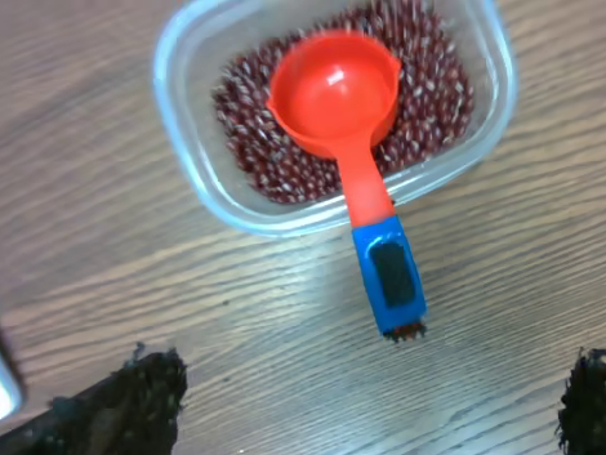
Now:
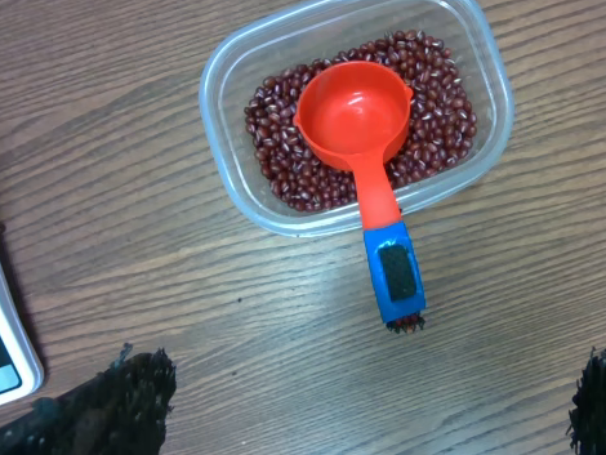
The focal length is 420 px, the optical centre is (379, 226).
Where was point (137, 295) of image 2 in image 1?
[114, 304]
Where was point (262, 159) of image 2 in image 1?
[235, 149]
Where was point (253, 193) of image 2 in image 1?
[226, 189]
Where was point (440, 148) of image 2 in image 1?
[434, 127]
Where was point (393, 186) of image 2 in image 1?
[384, 173]
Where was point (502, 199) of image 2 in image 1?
[505, 177]
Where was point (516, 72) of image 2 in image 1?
[516, 35]
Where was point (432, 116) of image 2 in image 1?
[424, 90]
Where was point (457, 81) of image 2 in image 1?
[450, 49]
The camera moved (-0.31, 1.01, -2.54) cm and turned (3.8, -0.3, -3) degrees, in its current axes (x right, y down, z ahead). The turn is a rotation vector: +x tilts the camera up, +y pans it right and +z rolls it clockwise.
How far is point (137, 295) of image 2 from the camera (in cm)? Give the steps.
Match in image 1: (114, 304)
Lens distortion: small
With the camera's turn undone = (114, 304) rotated by (-3.8, 0.3, 3) degrees = (109, 319)
Disparity in x = 109 − 137 = -28 px
Pixels from centre = 109 − 379 = -270 px
Depth = (focal length × move right − pixels from centre × move ahead) / disparity = (420 × (-0.31) − (-270) × (-2.54)) / (-28) = (-130.2 − 685.8) / (-28) = -816 / (-28) = 29.1 cm
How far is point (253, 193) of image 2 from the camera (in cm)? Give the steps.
Match in image 1: (226, 189)
Lens distortion: small
With the camera's turn undone = (226, 189) rotated by (-3.8, 0.3, 3) degrees = (231, 209)
Disparity in x = 231 − 253 = -22 px
Pixels from centre = 231 − 379 = -148 px
Depth = (focal length × move right − pixels from centre × move ahead) / disparity = (420 × (-0.31) − (-148) × (-2.54)) / (-22) = (-130.2 − 375.92) / (-22) = -506.12 / (-22) = 23.0 cm
